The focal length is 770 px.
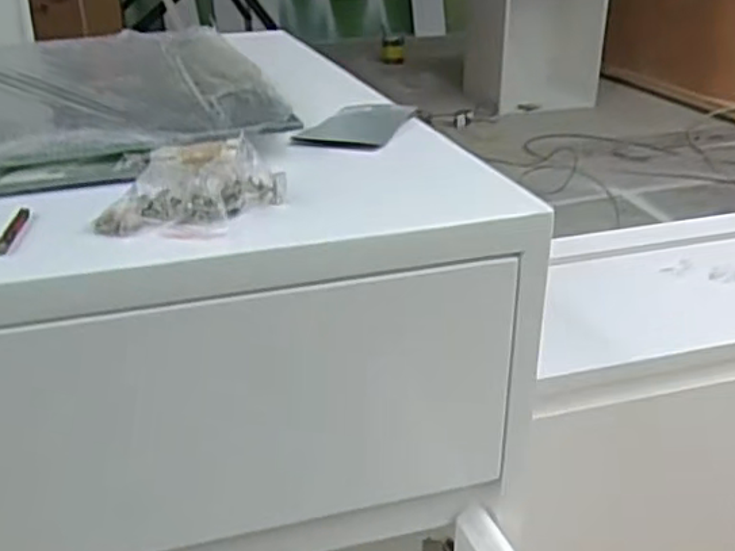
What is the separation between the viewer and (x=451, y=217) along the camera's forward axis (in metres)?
0.461

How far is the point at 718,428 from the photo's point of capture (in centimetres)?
107.9

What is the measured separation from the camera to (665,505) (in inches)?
41.51

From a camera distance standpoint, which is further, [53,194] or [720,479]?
[720,479]

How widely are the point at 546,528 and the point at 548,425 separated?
12.9 centimetres

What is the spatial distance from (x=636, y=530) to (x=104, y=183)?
0.855m

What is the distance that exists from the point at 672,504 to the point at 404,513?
0.644 m

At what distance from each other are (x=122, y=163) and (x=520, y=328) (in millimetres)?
282

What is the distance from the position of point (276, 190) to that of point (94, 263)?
0.123m

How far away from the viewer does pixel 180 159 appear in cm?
51.2

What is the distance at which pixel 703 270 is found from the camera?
0.991 m

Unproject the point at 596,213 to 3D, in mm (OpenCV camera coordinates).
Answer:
(818, -223, 2800)

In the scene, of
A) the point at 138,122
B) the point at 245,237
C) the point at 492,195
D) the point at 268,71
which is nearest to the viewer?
the point at 245,237

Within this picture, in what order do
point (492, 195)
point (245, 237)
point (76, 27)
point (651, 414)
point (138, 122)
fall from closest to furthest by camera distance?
point (245, 237) < point (492, 195) < point (138, 122) < point (651, 414) < point (76, 27)

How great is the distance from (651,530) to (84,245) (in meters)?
0.908

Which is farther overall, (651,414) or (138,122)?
(651,414)

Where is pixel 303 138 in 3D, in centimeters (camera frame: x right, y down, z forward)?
(-4.9, -10.5, 59.0)

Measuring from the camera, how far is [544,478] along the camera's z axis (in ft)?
3.224

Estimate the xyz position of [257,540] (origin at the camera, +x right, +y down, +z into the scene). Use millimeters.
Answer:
(-79, 192, 556)

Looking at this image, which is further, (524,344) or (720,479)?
(720,479)

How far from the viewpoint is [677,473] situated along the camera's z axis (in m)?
1.060

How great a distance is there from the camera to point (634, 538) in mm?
1038

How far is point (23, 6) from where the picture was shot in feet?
5.764
